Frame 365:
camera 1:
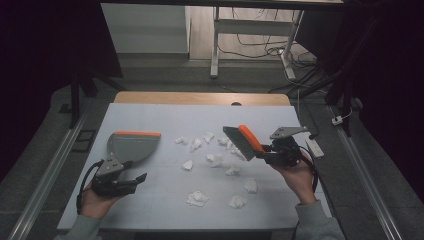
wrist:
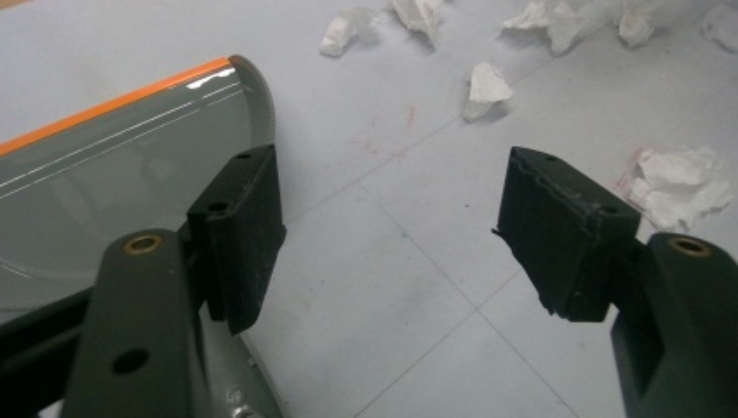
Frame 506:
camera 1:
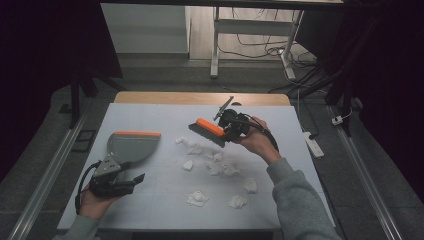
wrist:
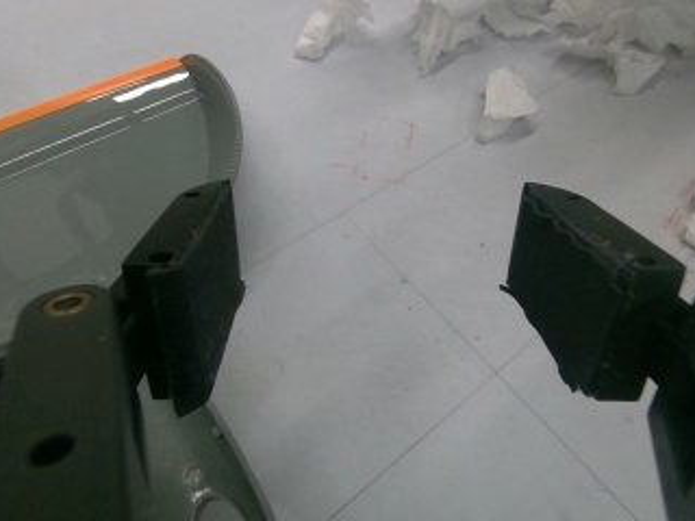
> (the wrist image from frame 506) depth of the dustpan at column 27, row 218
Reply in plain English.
The depth at the dustpan at column 27, row 218 is 20.0 centimetres.
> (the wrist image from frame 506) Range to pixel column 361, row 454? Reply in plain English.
The distance between the lens and pixel column 361, row 454 is 15.5 centimetres.
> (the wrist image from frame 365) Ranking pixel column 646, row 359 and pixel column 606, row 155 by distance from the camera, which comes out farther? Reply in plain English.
Depth comparison of pixel column 646, row 359 and pixel column 606, row 155: the farther is pixel column 606, row 155.
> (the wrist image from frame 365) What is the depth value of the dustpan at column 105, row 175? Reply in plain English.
The camera is separated from the dustpan at column 105, row 175 by 20.9 centimetres.
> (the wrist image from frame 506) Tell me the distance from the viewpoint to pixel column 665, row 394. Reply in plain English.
Pixel column 665, row 394 sits 7.2 centimetres from the camera.
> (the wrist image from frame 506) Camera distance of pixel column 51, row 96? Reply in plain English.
The camera is separated from pixel column 51, row 96 by 24.0 centimetres.
